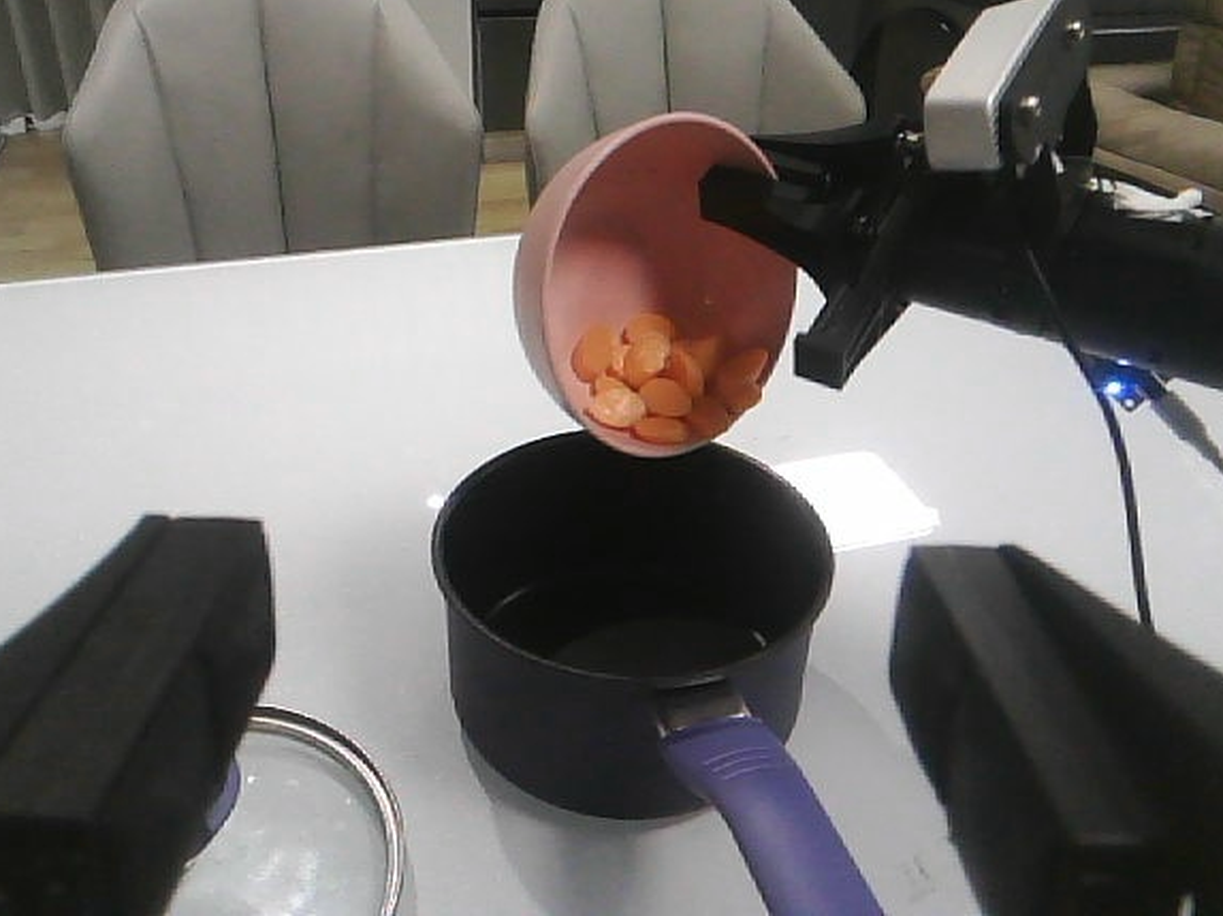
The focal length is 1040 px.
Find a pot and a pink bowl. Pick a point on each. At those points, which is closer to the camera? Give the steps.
Pot: pixel (634, 601), depth ≈ 53.0 cm
Pink bowl: pixel (620, 244), depth ≈ 43.1 cm
Depths: 43.1 < 53.0
Closer: pink bowl
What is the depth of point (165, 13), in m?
1.224
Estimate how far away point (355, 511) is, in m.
0.594
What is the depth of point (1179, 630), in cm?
52.3
